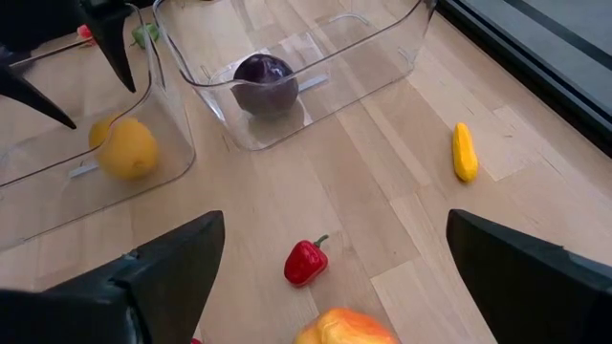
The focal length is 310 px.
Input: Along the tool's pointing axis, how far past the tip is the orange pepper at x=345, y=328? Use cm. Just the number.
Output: 4.3
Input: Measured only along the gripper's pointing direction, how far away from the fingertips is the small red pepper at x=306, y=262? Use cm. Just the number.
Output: 10.8
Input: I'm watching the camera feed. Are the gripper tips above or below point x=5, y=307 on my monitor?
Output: Above.
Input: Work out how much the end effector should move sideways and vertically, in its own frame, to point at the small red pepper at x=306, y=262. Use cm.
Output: left: 0.9 / down: 9.5
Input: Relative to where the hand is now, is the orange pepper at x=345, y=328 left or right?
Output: right
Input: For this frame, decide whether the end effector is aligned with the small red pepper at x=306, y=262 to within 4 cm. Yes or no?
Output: No.
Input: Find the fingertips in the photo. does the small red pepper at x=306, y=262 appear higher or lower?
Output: Lower.
